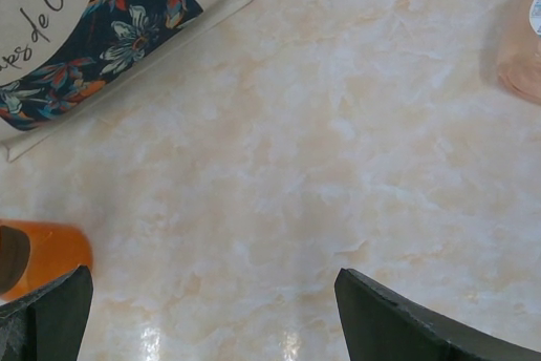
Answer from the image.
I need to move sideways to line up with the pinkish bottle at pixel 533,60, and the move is 214 mm to the right.
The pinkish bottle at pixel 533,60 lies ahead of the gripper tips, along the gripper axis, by 179 mm.
